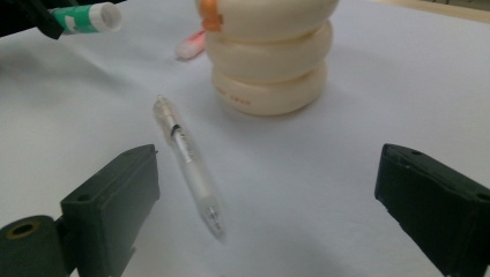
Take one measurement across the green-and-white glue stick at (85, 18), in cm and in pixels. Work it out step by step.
Physical span ≈ 6.5 cm
Endpoints: (56, 21), (121, 15)
Apparent span = √((121 - 56)² + (21 - 15)²) = 65 px
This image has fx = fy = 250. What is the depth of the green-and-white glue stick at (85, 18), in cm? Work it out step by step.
Distance from the camera = focal length × physical span / apparent span = 250 × 6.5 / 65 = 25.0 cm
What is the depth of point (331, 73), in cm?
24.9
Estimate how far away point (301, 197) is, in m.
0.158
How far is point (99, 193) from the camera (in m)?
0.063
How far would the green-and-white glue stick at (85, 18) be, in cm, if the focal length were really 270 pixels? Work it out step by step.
Distance from the camera = focal length × physical span / apparent span = 270 × 6.5 / 65 = 27.0 cm
